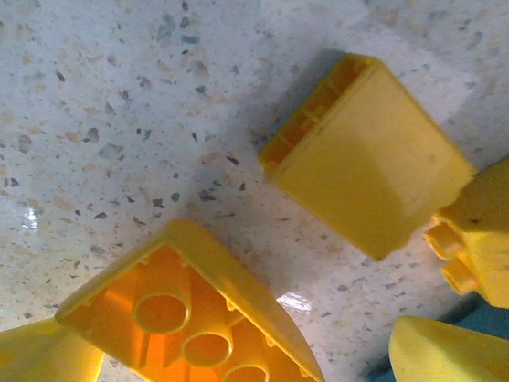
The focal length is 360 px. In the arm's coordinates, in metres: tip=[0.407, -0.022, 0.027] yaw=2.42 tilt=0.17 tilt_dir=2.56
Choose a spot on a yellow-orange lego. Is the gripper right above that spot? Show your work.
Yellow-orange lego: at (196, 326)
Going straight down, the gripper lands at: (246, 333)
Gap right in the picture ≈ -0.013 m
Gap up in the picture ≈ 0.014 m
Picture right, in the arm's axes = (cos(yaw), sin(yaw)) = (cos(2.42), sin(2.42)) = (-0.751, 0.661)
Picture up, in the arm's axes = (-sin(yaw), cos(yaw)) = (-0.661, -0.751)
Move = gap right × picture right + gap up × picture up = -0.013 × (-0.751, 0.661) + 0.014 × (-0.661, -0.751) = (0.001, -0.019) m
New position = tip + move = (0.407, -0.022) + (0.001, -0.019) = (0.408, -0.041) m
Distance to move = √(0.001² + (-0.019)²) = 0.019 m
Lined up (within 0.02 m)? 0.019 < 0.02, so yes
